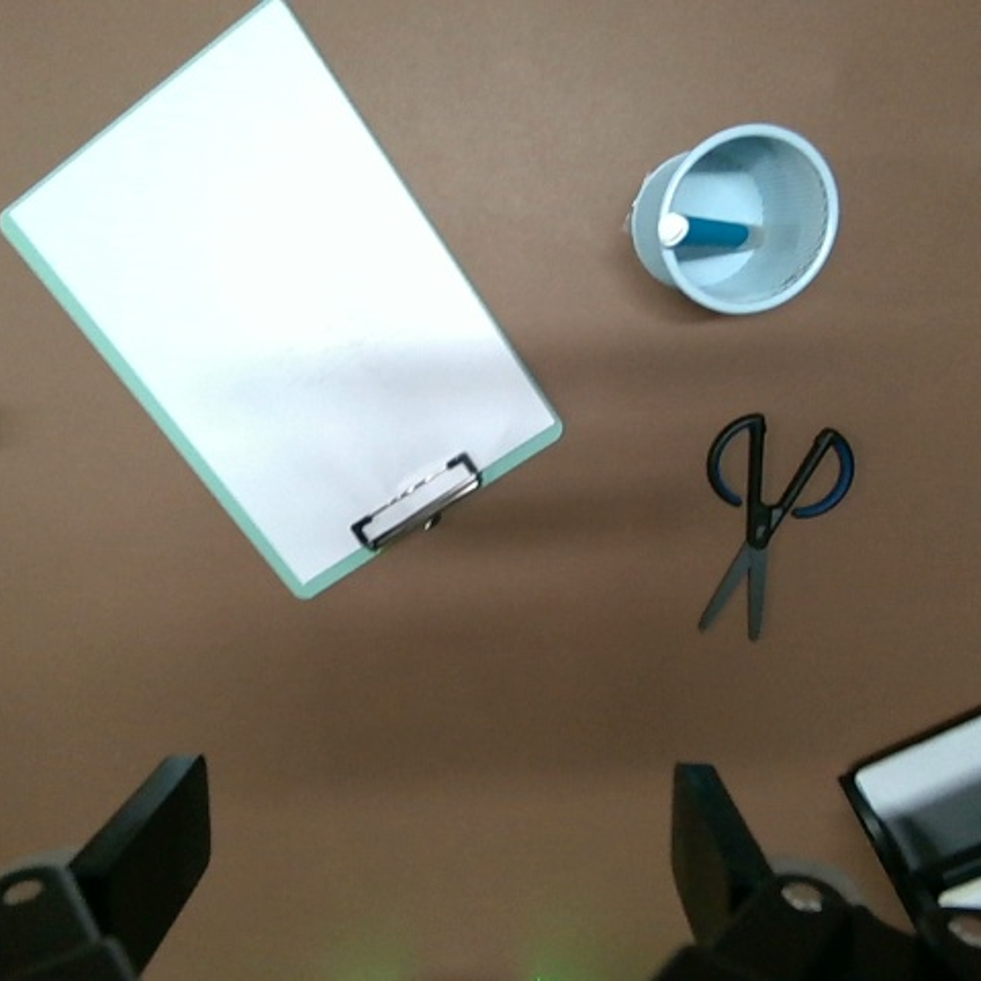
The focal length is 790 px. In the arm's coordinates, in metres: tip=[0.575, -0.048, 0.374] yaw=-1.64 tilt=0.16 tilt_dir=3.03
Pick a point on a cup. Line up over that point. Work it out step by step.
Cup: pixel (804, 276)
Spot straight below the gripper: (480, 430)
Error right in the image ≈ 0.167 m
Error up in the image ≈ 0.098 m
Image right, in the arm's axes = (cos(yaw), sin(yaw)) = (cos(-1.64), sin(-1.64)) = (-0.069, -0.998)
Image up, in the arm's axes = (-sin(yaw), cos(yaw)) = (0.998, -0.069)
Move = error right × image right + error up × image up = 0.167 × (-0.069, -0.998) + 0.098 × (0.998, -0.069) = (0.086, -0.173) m
Target = tip + move = (0.575, -0.048) + (0.086, -0.173) = (0.661, -0.221) m
Length of the move = √(0.086² + (-0.173)²) = 0.193 m
Already lined up (within 0.02 m)? 0.193 ≥ 0.02, so no
